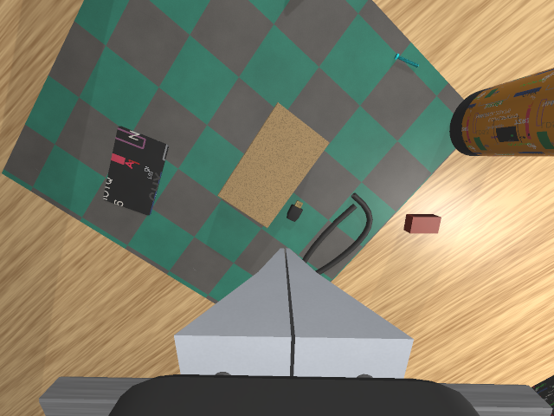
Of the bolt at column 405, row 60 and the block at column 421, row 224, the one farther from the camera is the block.
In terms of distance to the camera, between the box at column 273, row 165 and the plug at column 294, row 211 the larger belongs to the plug.
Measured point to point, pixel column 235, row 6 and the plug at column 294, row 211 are 20.8 cm apart.
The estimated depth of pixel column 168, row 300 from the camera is 27.2 cm.
